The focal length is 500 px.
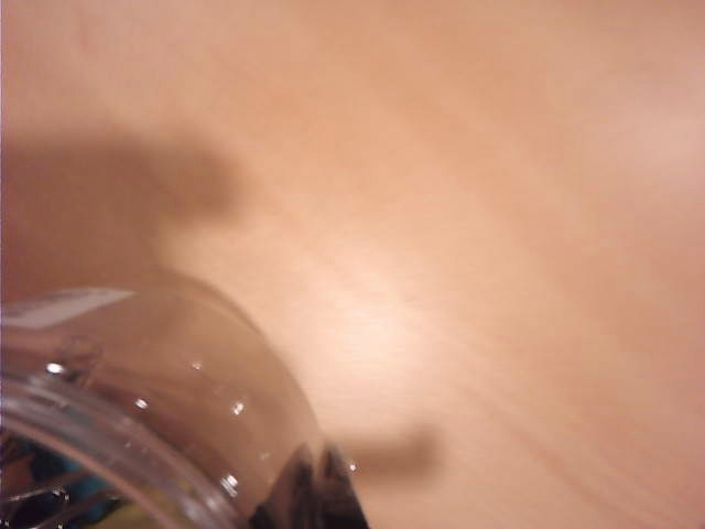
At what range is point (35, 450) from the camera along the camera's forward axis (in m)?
0.099

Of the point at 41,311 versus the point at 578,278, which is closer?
the point at 41,311

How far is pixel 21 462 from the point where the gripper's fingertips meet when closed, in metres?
0.058

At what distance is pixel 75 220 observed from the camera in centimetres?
15.2

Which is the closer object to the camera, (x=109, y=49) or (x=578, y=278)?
(x=109, y=49)

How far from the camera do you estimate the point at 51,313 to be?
147 millimetres

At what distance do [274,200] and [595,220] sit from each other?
0.372 feet

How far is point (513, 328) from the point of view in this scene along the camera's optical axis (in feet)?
0.570

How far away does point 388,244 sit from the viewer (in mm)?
167

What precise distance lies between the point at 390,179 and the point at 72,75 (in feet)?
0.338

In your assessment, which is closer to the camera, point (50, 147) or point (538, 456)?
point (50, 147)

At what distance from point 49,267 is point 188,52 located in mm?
78

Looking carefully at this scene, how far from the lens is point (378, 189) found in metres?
0.167

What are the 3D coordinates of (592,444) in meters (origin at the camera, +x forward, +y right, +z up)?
(0.177, 0.082, -0.064)

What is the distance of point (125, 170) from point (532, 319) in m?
0.142

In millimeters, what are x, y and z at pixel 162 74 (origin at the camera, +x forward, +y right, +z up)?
(157, -61, 59)

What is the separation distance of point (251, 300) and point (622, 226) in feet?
0.438

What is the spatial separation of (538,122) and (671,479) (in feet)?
0.453

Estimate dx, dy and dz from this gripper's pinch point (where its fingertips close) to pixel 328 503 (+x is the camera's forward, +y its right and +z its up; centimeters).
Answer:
(-1.5, 0.4, -0.1)

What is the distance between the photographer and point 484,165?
0.174m

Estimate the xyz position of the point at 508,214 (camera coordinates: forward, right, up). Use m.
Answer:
(0.175, 0.052, 0.017)

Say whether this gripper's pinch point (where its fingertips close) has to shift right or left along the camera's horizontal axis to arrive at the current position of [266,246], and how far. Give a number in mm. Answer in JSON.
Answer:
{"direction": "left", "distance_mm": 21}

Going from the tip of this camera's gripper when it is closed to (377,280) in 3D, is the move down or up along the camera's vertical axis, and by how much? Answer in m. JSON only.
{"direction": "up", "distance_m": 0.031}

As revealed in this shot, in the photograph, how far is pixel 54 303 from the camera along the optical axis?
149 mm

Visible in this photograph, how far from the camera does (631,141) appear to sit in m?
0.183
